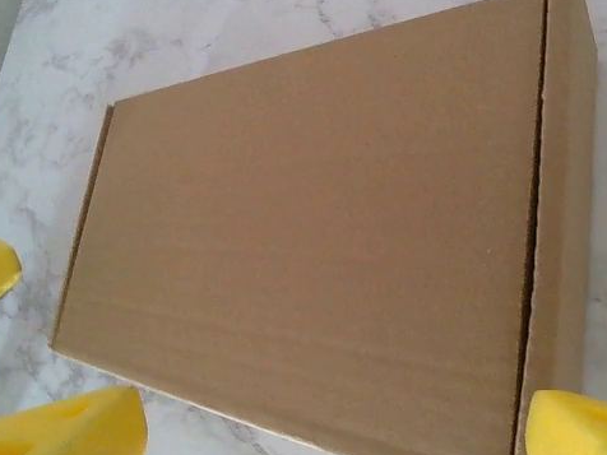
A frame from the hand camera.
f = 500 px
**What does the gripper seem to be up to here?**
Possibly approaching or handling a cardboard box

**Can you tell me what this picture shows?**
A closed, plain brown cardboard box lies on a white and grey marbled surface, with yellow gripper tips at the edges of the view.

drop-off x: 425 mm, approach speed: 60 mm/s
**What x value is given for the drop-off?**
The drop-off x value is 425 mm.

**please estimate depth for the box near (321,256)
Use a full sentence.**
Seen from the camera, the box near (321,256) lies at a depth of 18.9 cm.

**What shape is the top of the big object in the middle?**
Rectangular

